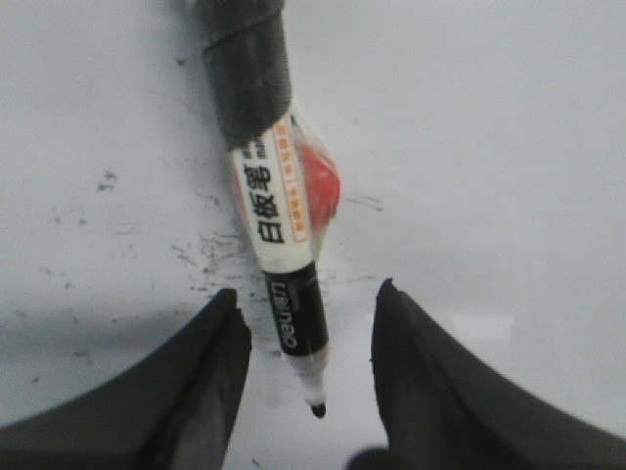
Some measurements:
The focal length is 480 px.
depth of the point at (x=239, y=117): 109 millimetres
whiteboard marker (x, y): (x=273, y=196)
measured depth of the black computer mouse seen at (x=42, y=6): black computer mouse not found
